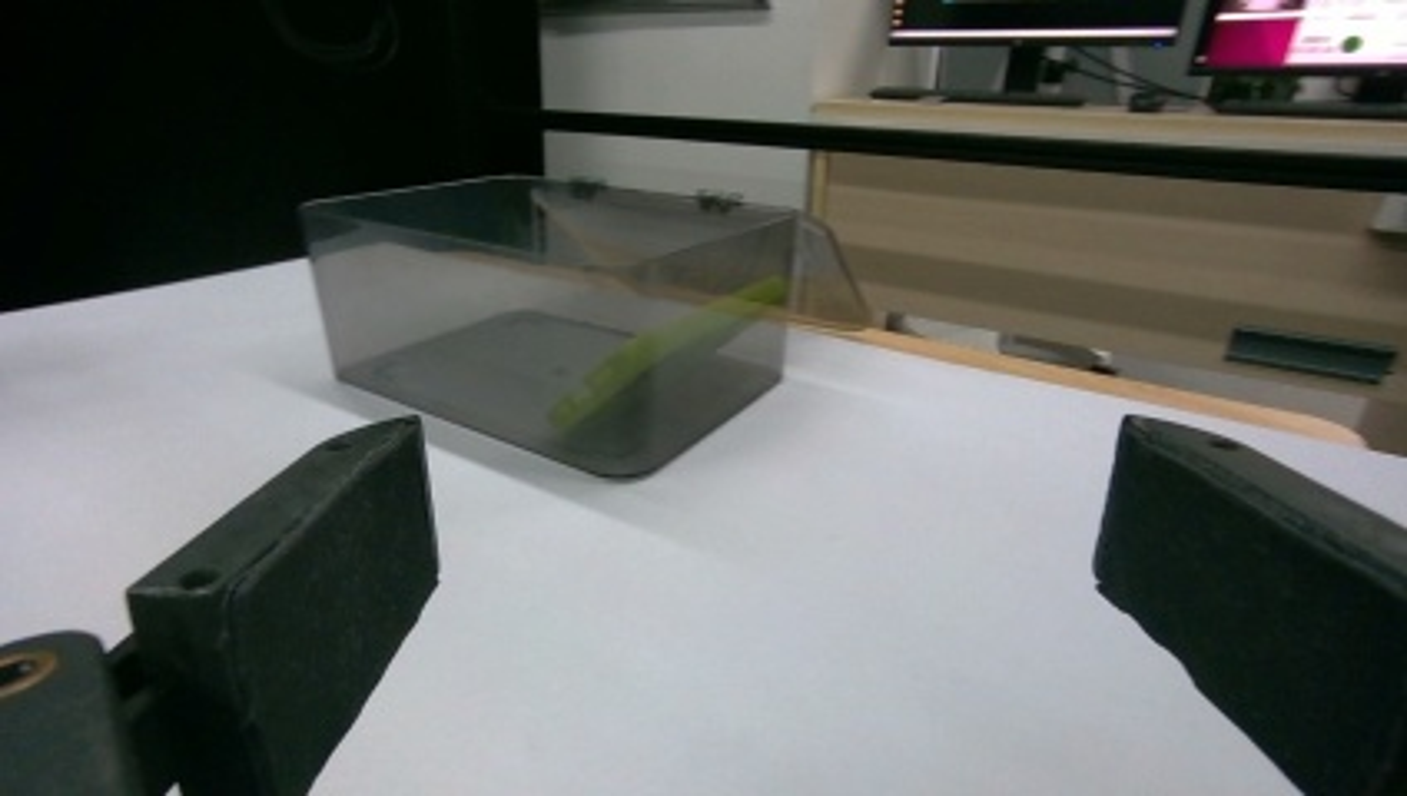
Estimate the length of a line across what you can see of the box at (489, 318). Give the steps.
Actual size ≈ 25.4 cm
Endpoints: (320, 301), (782, 348)
Size in the image = √((782 - 320)² + (348 - 301)²) = 464 px
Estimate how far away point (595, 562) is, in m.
0.267
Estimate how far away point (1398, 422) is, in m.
1.450
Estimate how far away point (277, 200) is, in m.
1.424
